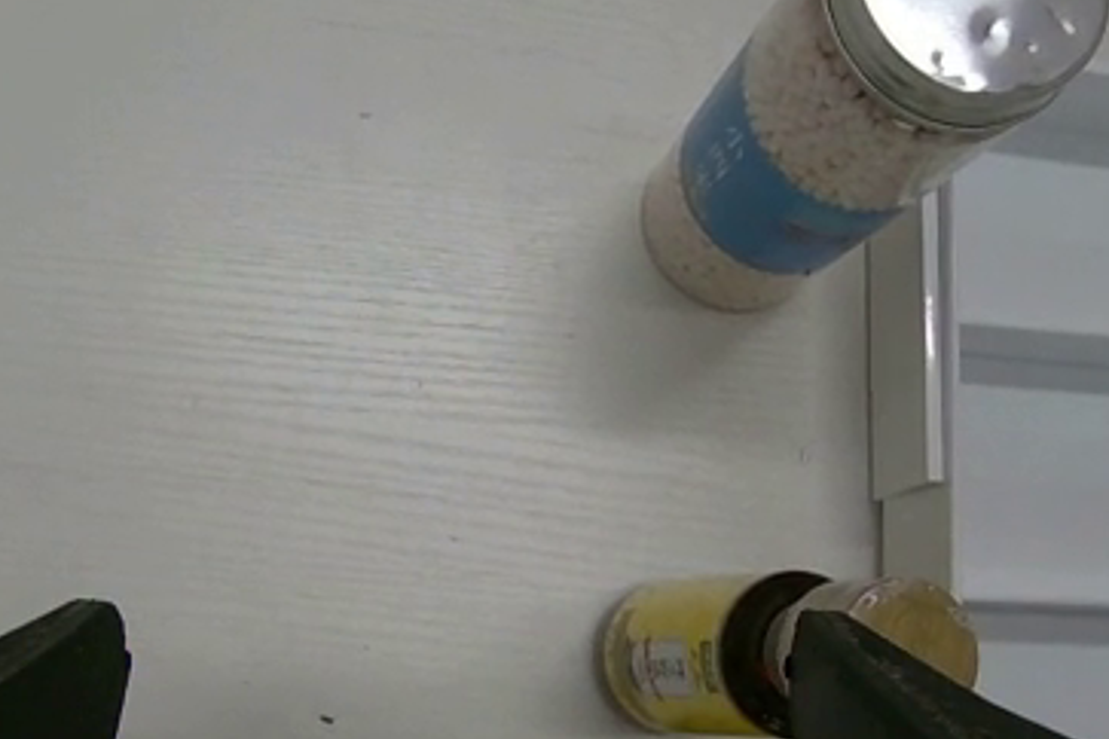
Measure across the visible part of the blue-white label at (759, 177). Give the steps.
Physical size ≈ 5.4 cm
Opposite edges: (697, 112), (836, 257)
Apparent size = sqrt((836 - 697)^2 + (257 - 112)^2) = 201 px
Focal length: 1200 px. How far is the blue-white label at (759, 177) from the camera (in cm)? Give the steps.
Depth = focal length * physical size / apparent size = 1200 * 5.4 / 201 = 32.2 cm
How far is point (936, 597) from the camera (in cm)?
21.6
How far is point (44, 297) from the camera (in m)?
0.347
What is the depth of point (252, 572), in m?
0.346
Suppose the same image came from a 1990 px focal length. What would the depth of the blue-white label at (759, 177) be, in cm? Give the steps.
Depth = focal length * physical size / apparent size = 1990 * 5.4 / 201 = 53.5 cm
